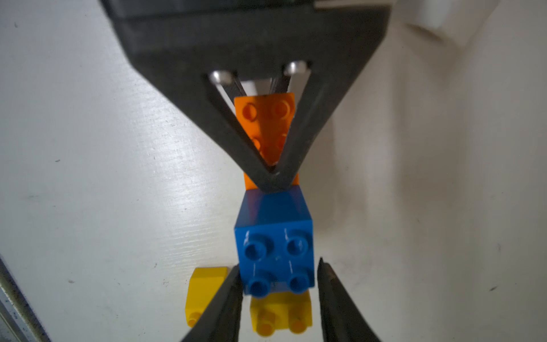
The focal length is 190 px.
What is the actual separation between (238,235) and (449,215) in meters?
0.234

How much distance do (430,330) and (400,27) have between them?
1.074ft

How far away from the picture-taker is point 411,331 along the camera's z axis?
243 mm

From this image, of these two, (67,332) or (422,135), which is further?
(67,332)

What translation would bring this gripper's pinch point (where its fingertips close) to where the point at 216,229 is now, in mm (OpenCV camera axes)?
(-59, 4, 89)

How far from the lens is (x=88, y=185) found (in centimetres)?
16.4

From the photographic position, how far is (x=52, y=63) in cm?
13.9

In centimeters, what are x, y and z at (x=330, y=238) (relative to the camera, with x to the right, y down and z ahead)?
(5.5, 6.7, 19.8)

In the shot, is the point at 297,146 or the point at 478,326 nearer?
the point at 297,146

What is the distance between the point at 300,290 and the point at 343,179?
4.75 inches

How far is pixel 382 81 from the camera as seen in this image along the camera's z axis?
0.530ft

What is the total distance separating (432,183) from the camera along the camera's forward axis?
0.191m

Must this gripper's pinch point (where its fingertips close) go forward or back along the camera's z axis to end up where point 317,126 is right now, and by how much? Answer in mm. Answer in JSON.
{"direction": "back", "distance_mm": 27}

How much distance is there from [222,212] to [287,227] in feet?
0.384

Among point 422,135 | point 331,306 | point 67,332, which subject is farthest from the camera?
point 67,332

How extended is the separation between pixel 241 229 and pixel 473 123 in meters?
0.230

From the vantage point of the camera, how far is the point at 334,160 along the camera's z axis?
0.577ft

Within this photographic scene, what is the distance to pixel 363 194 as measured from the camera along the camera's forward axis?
7.39 inches

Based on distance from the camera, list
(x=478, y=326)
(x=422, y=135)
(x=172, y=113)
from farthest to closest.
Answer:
(x=478, y=326) → (x=422, y=135) → (x=172, y=113)

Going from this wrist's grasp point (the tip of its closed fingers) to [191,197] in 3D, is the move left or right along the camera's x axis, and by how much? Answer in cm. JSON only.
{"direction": "left", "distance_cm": 7.8}

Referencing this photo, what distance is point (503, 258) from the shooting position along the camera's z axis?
22.4 centimetres

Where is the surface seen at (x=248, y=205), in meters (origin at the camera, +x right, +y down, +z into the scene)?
(-0.014, 0.017, 0.093)

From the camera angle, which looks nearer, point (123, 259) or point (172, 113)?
point (172, 113)

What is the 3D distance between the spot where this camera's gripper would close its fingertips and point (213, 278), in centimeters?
11.7

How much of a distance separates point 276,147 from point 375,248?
172 mm

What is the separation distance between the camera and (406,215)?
198 millimetres

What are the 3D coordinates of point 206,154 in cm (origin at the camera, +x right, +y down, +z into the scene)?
(-6.1, -1.1, 16.5)
